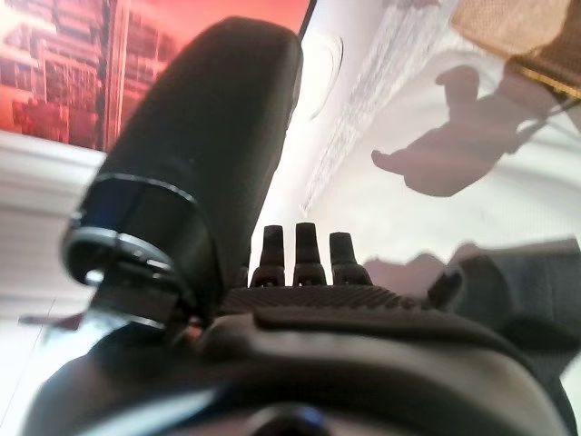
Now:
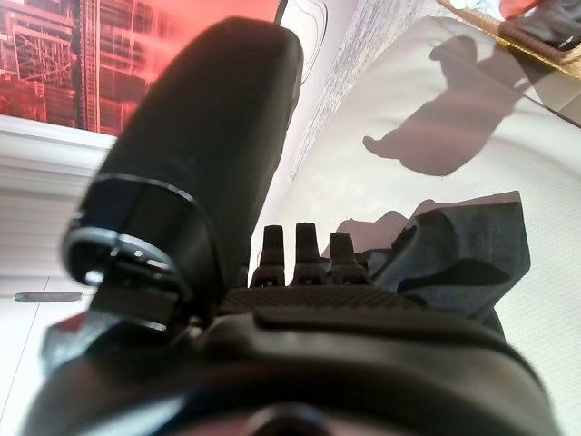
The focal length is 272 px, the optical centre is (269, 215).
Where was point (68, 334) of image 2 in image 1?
on the gripper
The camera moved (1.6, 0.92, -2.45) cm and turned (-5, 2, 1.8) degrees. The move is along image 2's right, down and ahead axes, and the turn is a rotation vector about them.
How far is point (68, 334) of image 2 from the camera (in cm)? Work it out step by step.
Same point in image 1: it moves with the camera, so can't triangulate
Estimated depth ≈ 5.5 cm
